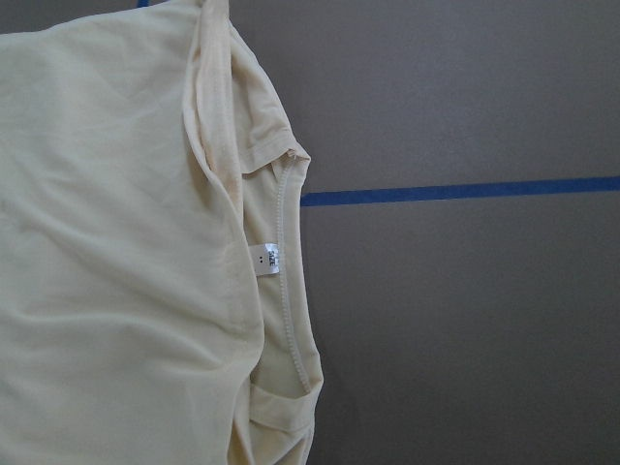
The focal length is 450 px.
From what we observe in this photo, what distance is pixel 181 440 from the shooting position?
26.2 centimetres

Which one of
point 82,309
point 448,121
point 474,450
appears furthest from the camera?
point 448,121

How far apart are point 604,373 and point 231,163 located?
0.263 m

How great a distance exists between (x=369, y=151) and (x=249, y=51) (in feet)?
0.420

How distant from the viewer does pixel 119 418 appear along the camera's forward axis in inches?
10.60

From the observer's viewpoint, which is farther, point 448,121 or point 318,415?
point 448,121

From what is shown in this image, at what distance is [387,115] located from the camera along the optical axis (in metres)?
0.328

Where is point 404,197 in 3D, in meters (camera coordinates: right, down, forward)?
(0.063, -0.023, 0.305)

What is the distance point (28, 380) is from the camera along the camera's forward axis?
0.920 feet

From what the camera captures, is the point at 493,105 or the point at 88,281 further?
the point at 493,105

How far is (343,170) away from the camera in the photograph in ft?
1.037

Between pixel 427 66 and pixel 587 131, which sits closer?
pixel 587 131

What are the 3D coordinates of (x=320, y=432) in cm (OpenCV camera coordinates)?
(0.5, 11.7, 26.0)

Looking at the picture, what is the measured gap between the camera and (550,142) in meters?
0.309

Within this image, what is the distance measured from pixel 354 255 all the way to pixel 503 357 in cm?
10.8

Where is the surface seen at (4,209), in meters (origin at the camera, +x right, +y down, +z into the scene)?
(-0.225, -0.016, 0.327)

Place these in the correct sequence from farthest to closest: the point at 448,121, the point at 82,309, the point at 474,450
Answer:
the point at 448,121, the point at 82,309, the point at 474,450

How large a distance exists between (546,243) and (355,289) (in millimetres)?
125

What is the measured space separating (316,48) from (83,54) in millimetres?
185

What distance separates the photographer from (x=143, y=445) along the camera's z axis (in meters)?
0.263

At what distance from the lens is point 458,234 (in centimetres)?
29.3

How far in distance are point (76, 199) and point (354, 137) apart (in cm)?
20.1

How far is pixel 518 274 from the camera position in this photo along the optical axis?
0.919 feet
